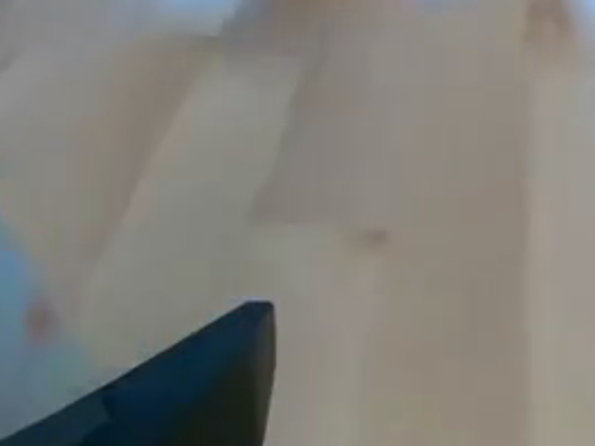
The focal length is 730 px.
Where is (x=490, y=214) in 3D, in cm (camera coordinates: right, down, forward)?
(6.7, -0.3, 24.4)

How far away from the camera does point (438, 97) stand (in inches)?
11.50

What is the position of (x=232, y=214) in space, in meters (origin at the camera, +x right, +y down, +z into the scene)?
(-0.022, -0.003, 0.263)

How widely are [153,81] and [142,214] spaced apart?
0.269 feet

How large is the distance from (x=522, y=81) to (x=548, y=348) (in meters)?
0.130

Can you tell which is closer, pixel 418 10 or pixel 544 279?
pixel 544 279

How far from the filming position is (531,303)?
21.7 cm

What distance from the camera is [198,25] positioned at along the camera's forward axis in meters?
0.355

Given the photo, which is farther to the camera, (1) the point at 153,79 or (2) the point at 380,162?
(1) the point at 153,79

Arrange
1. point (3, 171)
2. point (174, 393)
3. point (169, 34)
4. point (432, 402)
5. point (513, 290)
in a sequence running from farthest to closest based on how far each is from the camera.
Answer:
point (169, 34), point (3, 171), point (513, 290), point (432, 402), point (174, 393)

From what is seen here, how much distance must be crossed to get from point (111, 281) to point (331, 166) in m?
0.087

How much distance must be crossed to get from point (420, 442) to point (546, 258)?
0.247 ft

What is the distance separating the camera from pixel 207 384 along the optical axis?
82 mm

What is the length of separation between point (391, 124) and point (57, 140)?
0.135 m

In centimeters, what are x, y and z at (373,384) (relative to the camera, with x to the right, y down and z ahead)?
(2.2, 4.6, 20.8)

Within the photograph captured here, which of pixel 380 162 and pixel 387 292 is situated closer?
pixel 387 292

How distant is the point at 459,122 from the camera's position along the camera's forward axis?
279 millimetres

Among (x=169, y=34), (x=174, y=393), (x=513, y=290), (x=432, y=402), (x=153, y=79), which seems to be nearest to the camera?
(x=174, y=393)

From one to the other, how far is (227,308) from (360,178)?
7.0 cm

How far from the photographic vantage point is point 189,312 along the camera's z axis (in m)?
0.236

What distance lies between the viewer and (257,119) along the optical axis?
0.298 metres

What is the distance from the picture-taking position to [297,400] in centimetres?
20.8

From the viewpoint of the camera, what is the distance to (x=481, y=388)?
201mm
